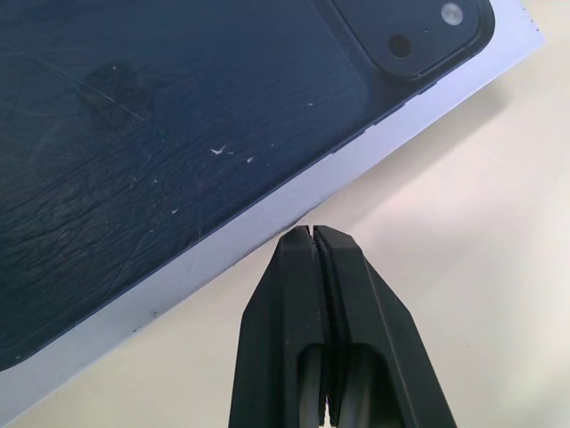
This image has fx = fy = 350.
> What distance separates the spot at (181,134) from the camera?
3.5 inches.
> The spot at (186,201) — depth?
3.5 inches.
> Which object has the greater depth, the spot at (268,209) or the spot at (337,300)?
The spot at (268,209).
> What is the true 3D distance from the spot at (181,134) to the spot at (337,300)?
2.2 inches.
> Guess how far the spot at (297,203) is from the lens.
3.7 inches.
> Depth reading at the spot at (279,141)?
3.6 inches.
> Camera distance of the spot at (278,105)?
3.7 inches.
